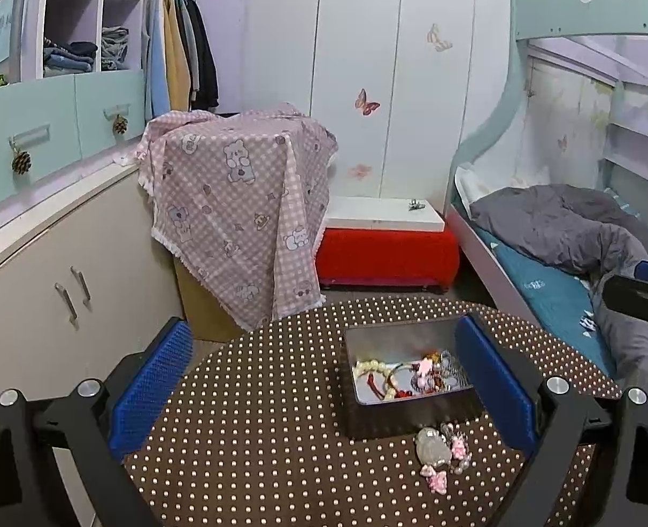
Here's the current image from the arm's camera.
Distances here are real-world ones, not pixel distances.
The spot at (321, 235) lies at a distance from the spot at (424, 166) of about 0.69 meters.
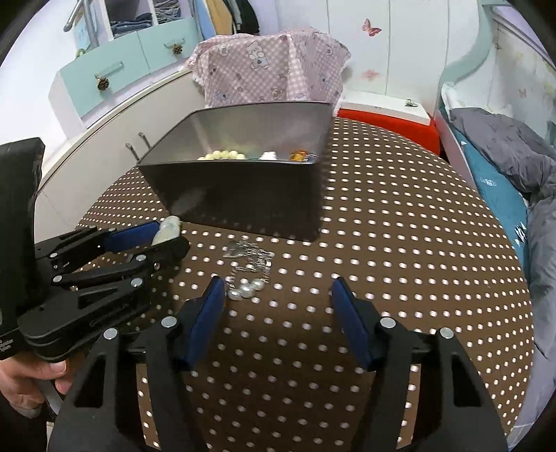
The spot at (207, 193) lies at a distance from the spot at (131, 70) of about 0.90 meters.
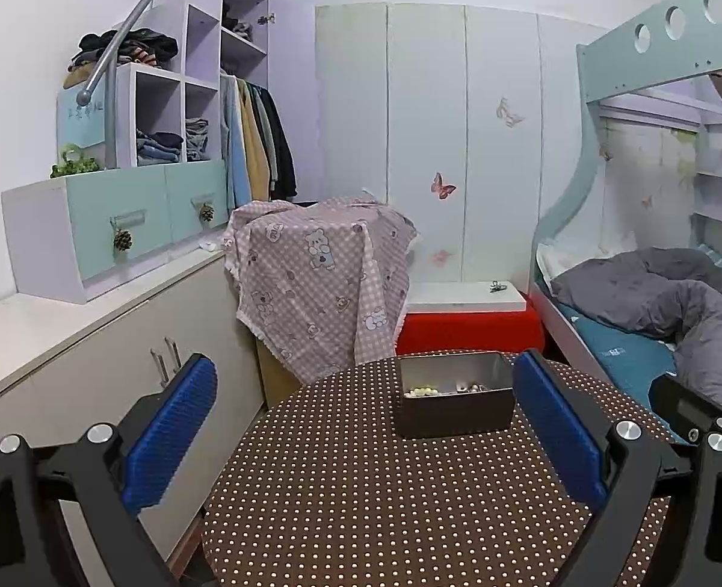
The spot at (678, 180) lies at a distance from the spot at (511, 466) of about 2.16 meters.
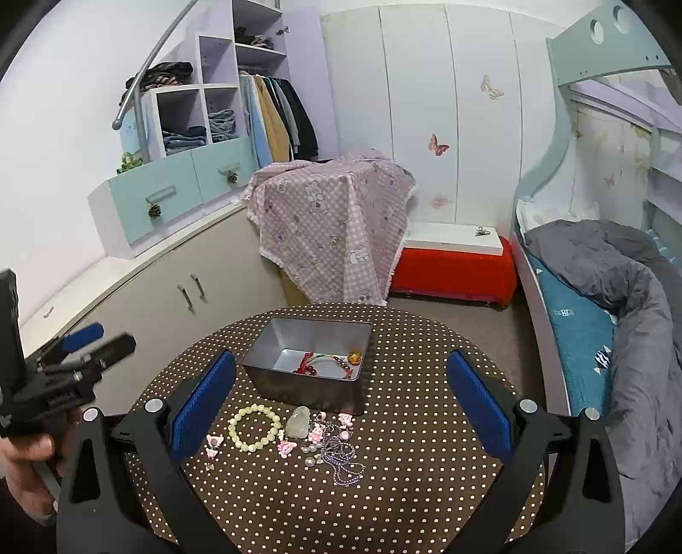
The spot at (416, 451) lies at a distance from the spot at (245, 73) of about 1.59 meters.
